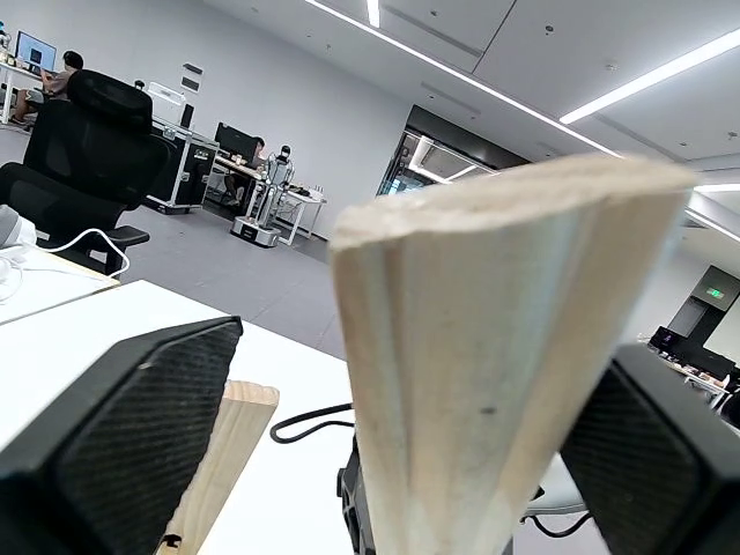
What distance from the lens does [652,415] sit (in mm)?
52

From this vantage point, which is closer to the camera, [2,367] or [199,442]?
[199,442]

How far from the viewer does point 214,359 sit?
0.08m

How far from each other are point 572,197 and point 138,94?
1835 mm

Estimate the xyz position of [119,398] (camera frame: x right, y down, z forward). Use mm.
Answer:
(-40, 15, 54)

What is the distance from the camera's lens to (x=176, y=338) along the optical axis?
0.07 m

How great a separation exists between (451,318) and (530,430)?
0.099ft

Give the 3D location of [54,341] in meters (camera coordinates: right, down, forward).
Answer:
(-0.461, 0.054, 0.499)

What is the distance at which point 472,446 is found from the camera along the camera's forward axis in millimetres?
66

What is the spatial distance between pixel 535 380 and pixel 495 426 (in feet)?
0.04

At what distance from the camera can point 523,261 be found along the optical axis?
50mm

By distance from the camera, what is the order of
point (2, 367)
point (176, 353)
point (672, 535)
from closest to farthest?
point (672, 535), point (176, 353), point (2, 367)

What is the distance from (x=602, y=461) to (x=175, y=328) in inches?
3.43

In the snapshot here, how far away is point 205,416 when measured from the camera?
0.08m

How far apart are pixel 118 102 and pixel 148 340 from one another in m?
1.77

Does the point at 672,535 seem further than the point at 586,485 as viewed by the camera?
No

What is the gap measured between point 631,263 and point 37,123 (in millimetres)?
1973

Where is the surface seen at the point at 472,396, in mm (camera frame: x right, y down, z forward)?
(16, 16, 60)

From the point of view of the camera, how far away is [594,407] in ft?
0.21

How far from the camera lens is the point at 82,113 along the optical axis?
1343mm

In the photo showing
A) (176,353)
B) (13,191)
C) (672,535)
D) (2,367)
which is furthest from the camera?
(13,191)

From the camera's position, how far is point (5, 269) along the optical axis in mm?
554

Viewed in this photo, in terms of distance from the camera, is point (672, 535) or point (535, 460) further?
point (535, 460)
